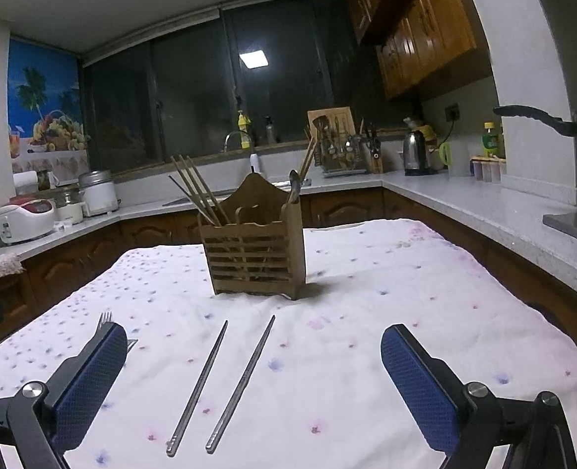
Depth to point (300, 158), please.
The camera is 77.2 in from point (300, 158).
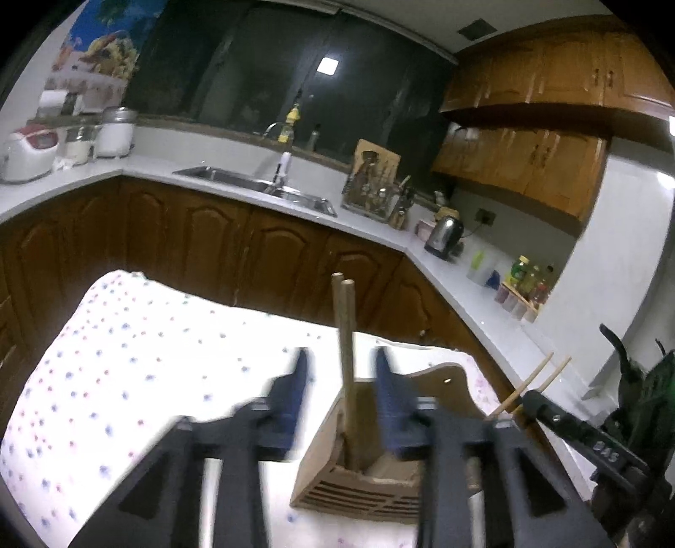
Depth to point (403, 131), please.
The camera is 60.6 in from point (403, 131).
